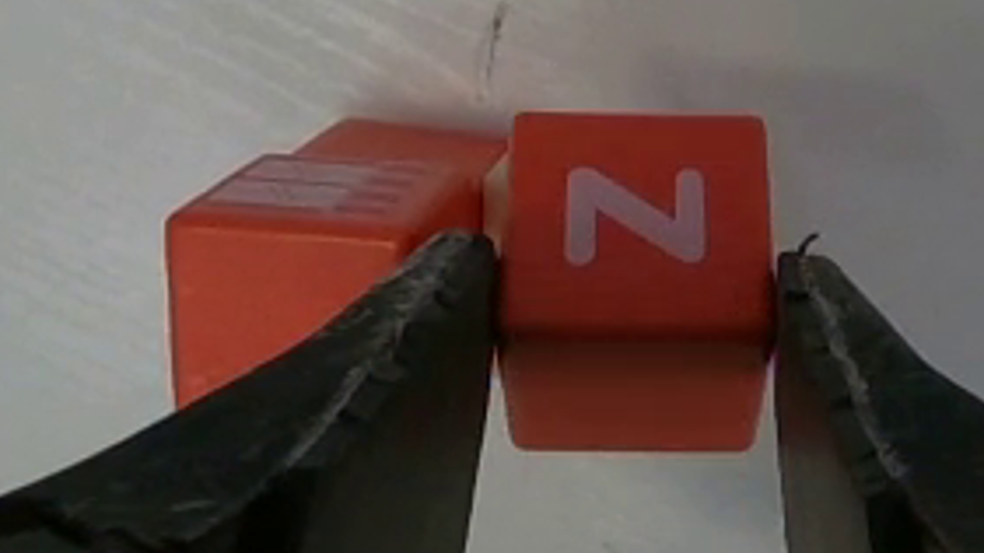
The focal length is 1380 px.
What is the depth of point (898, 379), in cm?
10.3
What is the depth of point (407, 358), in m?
0.11
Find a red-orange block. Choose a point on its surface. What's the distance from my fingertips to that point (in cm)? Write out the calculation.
Where the fingertips would meet: pixel (626, 275), depth ≈ 14.9 cm
Red-orange block: pixel (639, 211), depth ≈ 15.3 cm
Forward = object depth − fingertip depth = 15.3 − 14.9 = 0.4 cm
Right of the fingertips ≈ 0.1 cm
Down from the fingertips ≈ -0.7 cm
Total distance = √(forward² + right² + down²) = √(0.4² + 0.1² + (-0.7)²) = 0.8 cm
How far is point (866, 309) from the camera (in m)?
0.12
